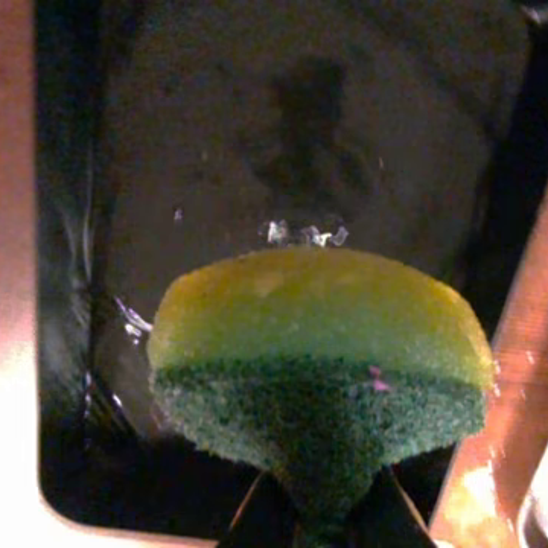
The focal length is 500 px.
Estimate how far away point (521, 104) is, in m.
0.21
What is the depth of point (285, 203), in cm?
22.3
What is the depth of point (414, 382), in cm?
7.1
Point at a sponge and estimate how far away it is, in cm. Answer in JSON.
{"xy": [321, 356], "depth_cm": 7.0}
